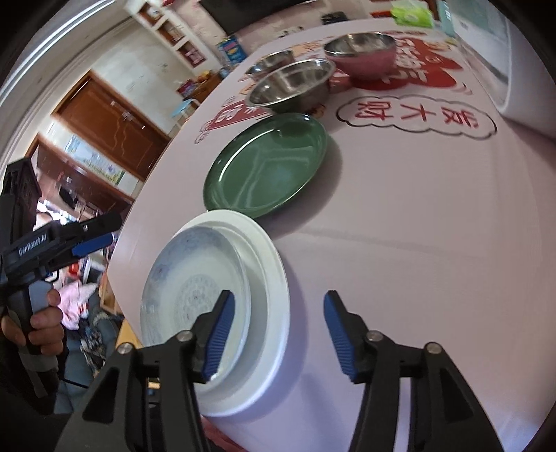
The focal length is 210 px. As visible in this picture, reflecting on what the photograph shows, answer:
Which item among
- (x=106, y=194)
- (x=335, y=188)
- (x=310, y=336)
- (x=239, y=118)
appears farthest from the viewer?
(x=106, y=194)

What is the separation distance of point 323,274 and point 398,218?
0.263 ft

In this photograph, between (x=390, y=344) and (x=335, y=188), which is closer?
(x=390, y=344)

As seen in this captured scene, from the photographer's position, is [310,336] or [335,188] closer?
[310,336]

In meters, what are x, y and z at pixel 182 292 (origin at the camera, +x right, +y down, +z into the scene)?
(-0.115, 0.063, 0.229)

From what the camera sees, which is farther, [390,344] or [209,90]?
[209,90]

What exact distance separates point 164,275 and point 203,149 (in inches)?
10.42

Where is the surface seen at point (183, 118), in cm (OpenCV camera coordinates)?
(-124.6, -158.2, 223.7)

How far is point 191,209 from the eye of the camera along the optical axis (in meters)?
0.307

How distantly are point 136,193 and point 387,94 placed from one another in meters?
3.540

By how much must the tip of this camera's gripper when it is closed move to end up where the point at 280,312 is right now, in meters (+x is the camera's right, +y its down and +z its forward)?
(0.000, 0.017, 0.022)

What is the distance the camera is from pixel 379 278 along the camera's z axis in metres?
0.148

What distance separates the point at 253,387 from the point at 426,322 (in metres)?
0.141

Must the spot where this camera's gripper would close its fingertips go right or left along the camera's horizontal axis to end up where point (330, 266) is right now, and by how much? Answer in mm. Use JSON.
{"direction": "right", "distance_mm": 42}

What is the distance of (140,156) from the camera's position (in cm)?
274.9

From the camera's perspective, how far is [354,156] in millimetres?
202

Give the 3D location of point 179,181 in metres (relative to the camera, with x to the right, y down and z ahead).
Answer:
(-0.195, -0.114, 0.375)

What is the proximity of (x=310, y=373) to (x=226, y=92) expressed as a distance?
26.43 inches

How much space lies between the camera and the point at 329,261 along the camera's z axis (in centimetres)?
17.4

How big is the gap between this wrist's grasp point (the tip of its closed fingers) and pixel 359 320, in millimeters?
55

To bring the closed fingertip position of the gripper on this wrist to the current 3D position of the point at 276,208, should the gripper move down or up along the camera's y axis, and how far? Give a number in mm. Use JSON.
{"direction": "up", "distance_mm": 65}

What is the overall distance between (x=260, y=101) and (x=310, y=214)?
232 millimetres

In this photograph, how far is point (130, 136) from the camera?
2517mm

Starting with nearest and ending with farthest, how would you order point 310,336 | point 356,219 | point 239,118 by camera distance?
point 310,336 → point 356,219 → point 239,118

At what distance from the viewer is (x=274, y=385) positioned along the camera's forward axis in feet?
0.494

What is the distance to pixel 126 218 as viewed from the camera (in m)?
2.615

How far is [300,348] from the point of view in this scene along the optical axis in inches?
6.12
